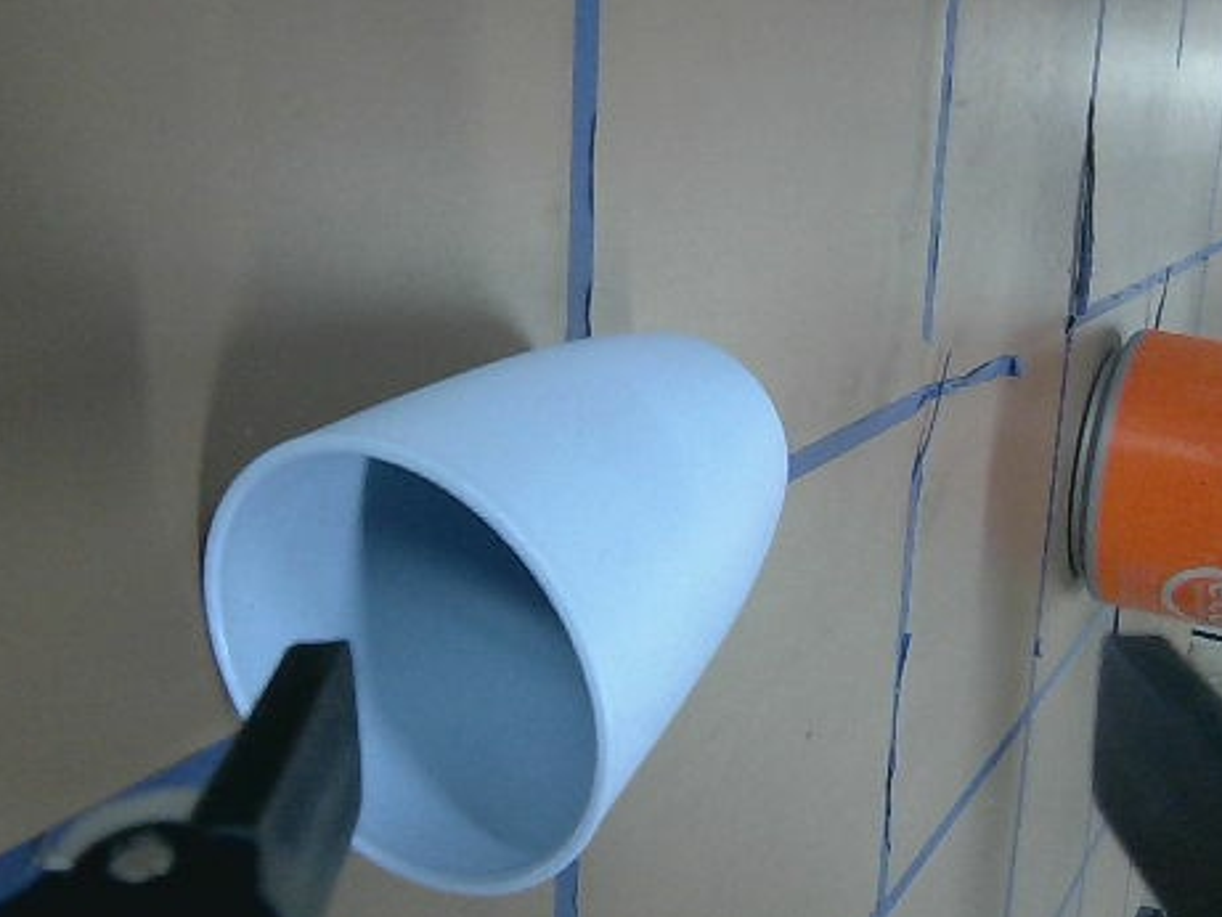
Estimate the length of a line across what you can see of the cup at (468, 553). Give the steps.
Physical span ≈ 7.7 cm
Endpoints: (297, 439), (685, 698)
Span in pixels = √((685 − 297)² + (698 − 439)²) = 467 px
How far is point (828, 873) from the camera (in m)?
0.472
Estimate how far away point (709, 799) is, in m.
0.380
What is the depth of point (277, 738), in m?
0.115
